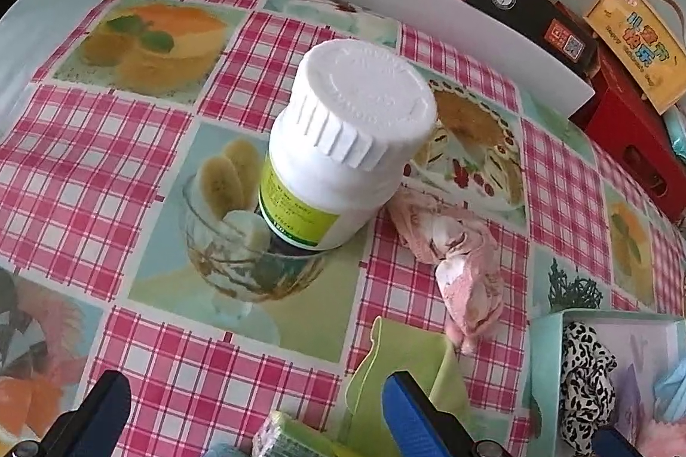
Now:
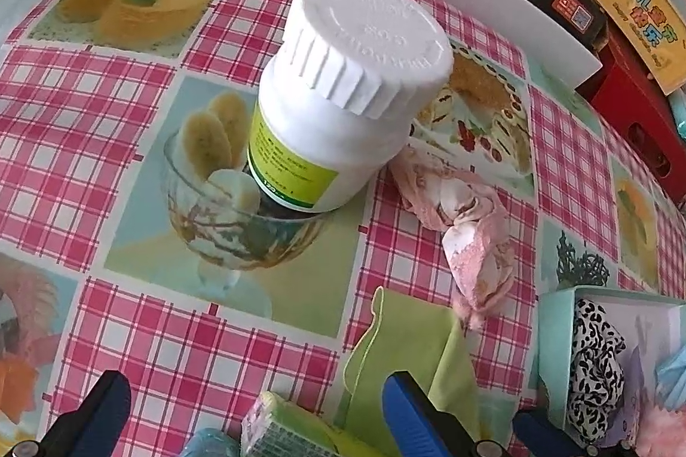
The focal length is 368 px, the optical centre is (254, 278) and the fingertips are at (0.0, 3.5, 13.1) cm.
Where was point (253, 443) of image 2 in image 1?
[263, 453]
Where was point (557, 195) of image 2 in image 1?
[549, 224]
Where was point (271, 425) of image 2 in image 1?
[279, 436]
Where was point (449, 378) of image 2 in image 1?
[444, 398]
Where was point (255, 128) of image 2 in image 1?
[265, 175]
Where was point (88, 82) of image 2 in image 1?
[111, 124]
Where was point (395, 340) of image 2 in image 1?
[392, 362]
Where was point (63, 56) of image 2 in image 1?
[87, 98]
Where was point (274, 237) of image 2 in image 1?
[282, 272]
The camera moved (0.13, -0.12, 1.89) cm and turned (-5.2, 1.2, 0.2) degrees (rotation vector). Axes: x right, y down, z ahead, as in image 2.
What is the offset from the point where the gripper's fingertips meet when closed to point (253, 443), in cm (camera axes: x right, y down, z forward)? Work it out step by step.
Same point in image 1: (263, 453)
Lens distortion: too large to triangulate
Estimated depth ≈ 11.2 cm
Right of the camera ≈ 0.0 cm
Down from the camera ≈ 5.4 cm
Offset = (right, down, depth) − fingertips = (0.0, 5.4, 11.2) − (0.0, 3.5, 13.1) = (0.0, 1.9, -1.9) cm
Between the fingers? maybe
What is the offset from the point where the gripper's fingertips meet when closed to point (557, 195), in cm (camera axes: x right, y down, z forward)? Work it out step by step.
Same point in image 1: (549, 224)
Lens distortion: too large to triangulate
Estimated depth ≈ 19.6 cm
Right of the camera ≈ 22.3 cm
Down from the camera ≈ -6.1 cm
Offset = (right, down, depth) − fingertips = (22.3, -6.1, 19.6) − (0.0, 3.5, 13.1) = (22.3, -9.6, 6.5) cm
Between the fingers? no
